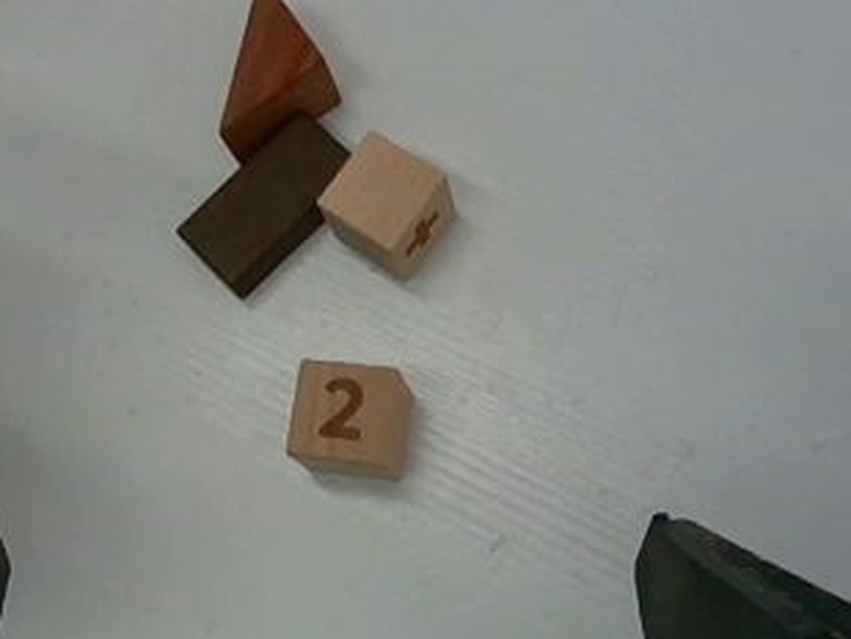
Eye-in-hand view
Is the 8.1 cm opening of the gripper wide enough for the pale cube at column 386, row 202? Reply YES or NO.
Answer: YES
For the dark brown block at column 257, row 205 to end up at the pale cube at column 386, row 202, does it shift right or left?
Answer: right
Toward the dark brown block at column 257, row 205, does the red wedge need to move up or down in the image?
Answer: down
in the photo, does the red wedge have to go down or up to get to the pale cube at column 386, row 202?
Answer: down
